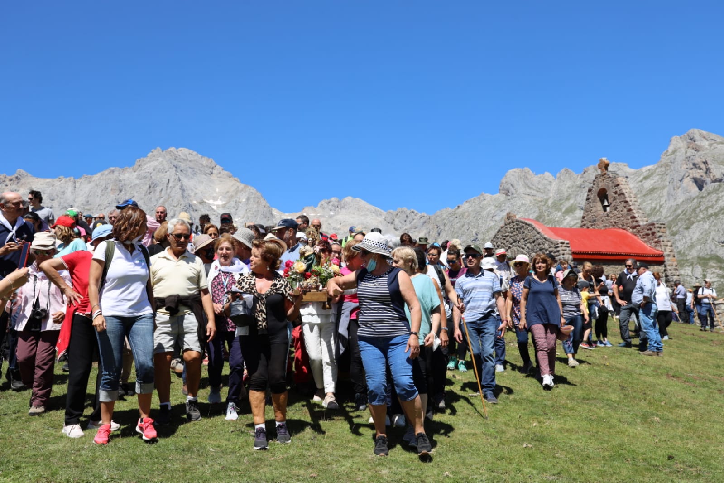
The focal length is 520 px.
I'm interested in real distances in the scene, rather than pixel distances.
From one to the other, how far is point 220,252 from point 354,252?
5.82 ft

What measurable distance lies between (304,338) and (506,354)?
20.7 feet

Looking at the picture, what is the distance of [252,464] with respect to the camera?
503 cm

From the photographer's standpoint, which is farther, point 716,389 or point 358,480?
point 716,389

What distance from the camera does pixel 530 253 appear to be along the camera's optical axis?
26859 millimetres

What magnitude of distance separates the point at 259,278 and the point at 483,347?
402 centimetres

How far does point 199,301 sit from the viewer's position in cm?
611

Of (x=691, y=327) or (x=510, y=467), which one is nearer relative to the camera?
(x=510, y=467)

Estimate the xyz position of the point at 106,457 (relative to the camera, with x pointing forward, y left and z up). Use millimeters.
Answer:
(4871, 2407, -2033)

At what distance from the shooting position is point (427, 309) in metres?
6.39

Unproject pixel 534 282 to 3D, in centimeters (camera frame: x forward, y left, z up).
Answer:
(937, -313, -74)

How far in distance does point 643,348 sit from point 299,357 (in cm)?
1033

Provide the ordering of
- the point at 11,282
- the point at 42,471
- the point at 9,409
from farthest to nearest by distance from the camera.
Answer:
the point at 9,409
the point at 11,282
the point at 42,471

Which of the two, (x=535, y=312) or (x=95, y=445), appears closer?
(x=95, y=445)

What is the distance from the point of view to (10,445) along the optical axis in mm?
5105

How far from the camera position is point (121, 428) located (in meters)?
5.69

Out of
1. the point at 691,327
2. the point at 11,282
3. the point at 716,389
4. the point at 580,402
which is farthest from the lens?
the point at 691,327

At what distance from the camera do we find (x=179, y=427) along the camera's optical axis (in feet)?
19.3

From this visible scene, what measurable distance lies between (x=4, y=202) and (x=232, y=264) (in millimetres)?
3357

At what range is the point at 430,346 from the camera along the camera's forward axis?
629cm

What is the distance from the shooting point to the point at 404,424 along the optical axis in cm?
642

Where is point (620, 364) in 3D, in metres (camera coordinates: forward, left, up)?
(11.63, -5.82, -2.78)

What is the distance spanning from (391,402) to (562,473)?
6.70 ft
